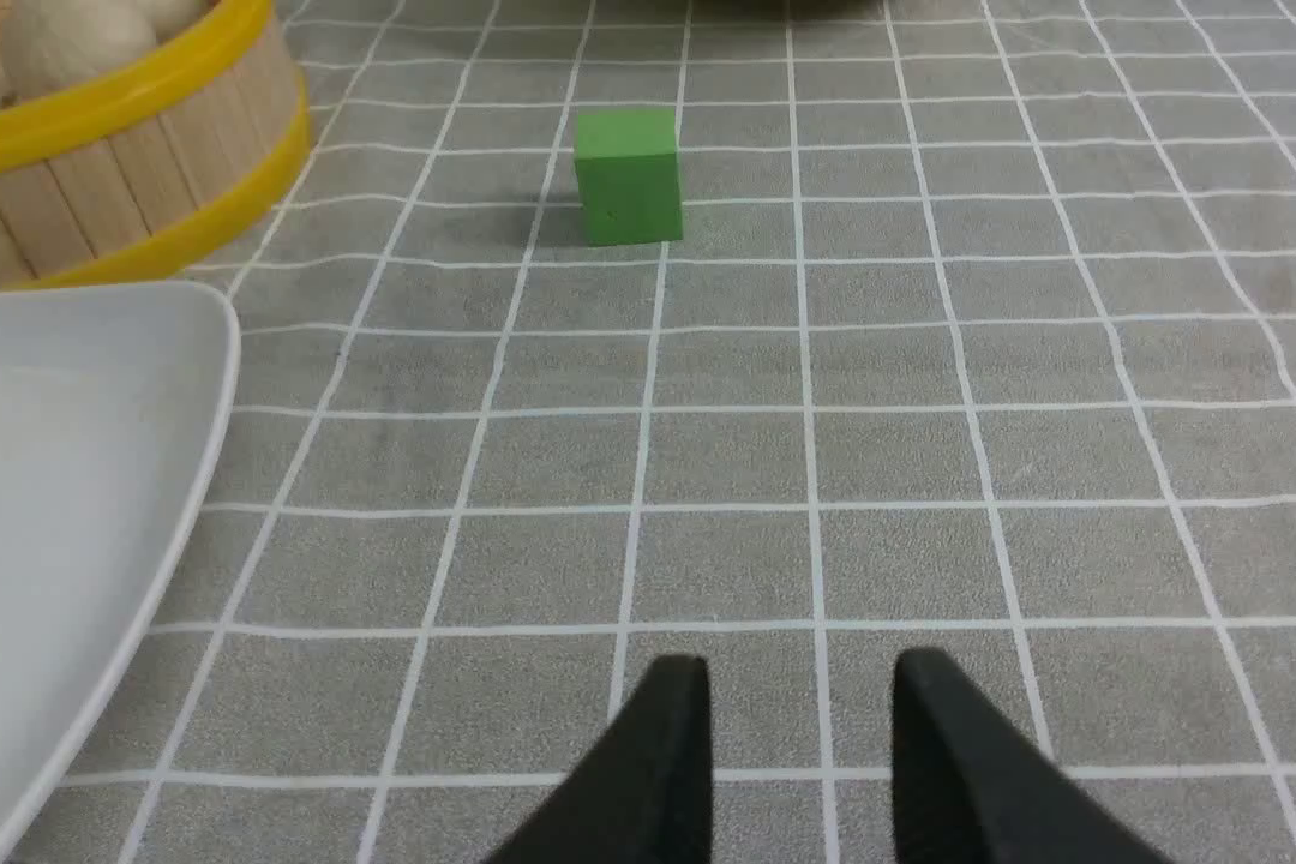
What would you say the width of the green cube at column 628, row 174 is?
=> Probably around 3.4 cm.
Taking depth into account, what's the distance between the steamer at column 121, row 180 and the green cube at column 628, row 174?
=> My estimate is 15.8 cm.
